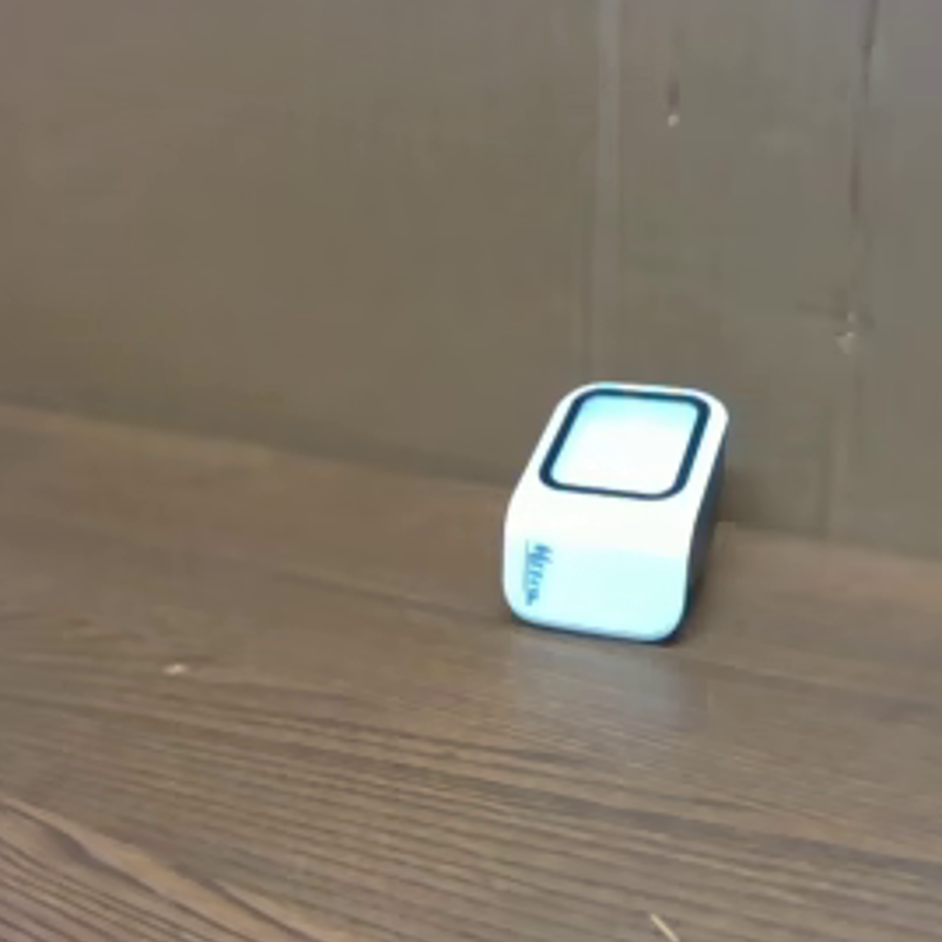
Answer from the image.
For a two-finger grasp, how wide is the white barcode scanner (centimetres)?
9.2 centimeters.
